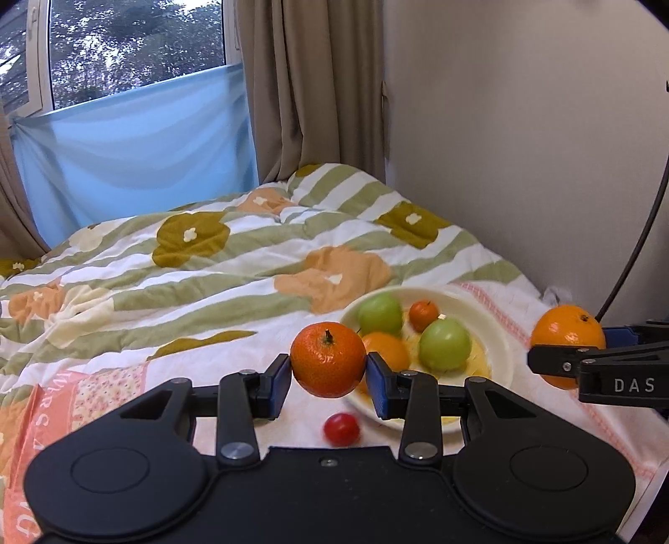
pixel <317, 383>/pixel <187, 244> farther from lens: pixel <187, 244>
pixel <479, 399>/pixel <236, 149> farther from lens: pixel <236, 149>
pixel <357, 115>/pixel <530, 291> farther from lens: pixel <357, 115>
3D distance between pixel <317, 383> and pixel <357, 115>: 1.438 m
